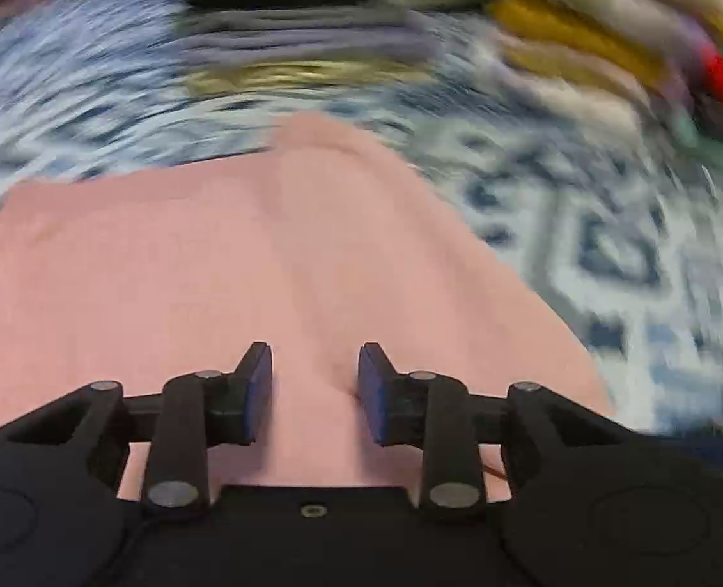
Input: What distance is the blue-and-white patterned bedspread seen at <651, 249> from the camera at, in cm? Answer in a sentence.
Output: It's about 32.4cm away.
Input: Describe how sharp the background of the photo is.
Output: Blurry, with motion streaks
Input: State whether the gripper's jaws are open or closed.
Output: Open
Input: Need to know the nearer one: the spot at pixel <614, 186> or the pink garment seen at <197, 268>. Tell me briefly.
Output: Should be the pink garment seen at <197, 268>.
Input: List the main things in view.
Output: A black two-jawed gripper, a pink cloth, a blue-and-white patterned fabric surface and stacks of folded cloth in various colours are in view.
